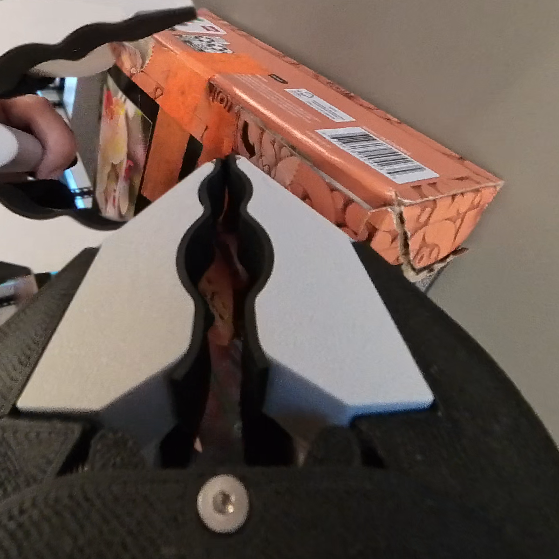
Could you figure out which of the box near x=302, y=131 and the surface at x=438, y=87 is farther away? surface at x=438, y=87
Looking at this photo, what's the depth of the surface at x=237, y=108? (Unit: m) Leave out the unit. 0.140
Quick check: how far is the surface at x=142, y=113 from the box near x=302, y=131? (Unit: m) Leave out the unit. 0.094
Camera distance of the surface at x=556, y=54? (Unit: m) Leave out the unit. 0.126
